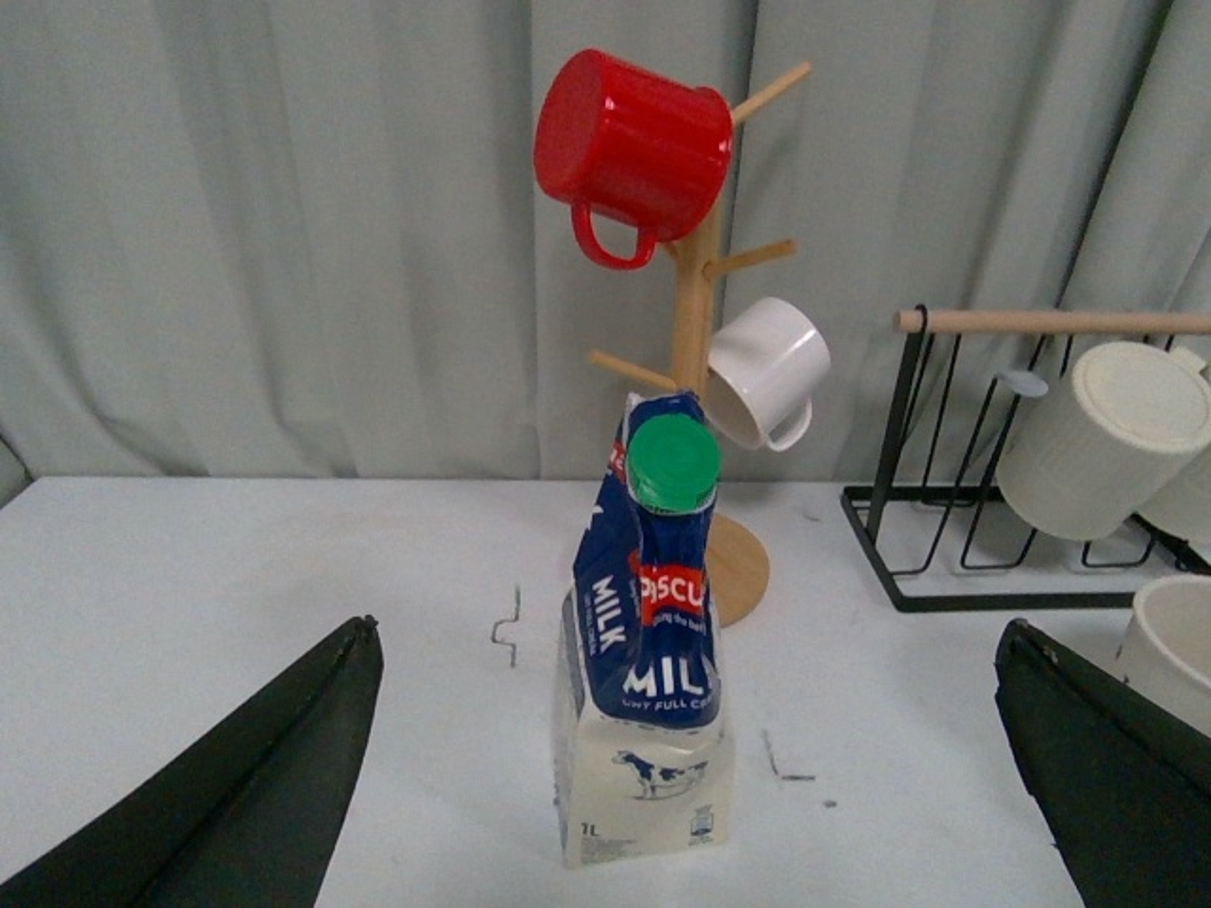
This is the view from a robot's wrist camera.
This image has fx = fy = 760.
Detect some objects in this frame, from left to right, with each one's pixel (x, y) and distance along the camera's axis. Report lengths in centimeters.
milk carton: [642, 738], 27.6 cm
red mug: [644, 148], 32.7 cm
wooden mug rack: [738, 564], 50.5 cm
white cup: [767, 364], 43.8 cm
black dish rack: [933, 341], 49.6 cm
white cup: [1126, 419], 39.3 cm
white cup: [1164, 653], 33.2 cm
white cup: [1181, 507], 45.3 cm

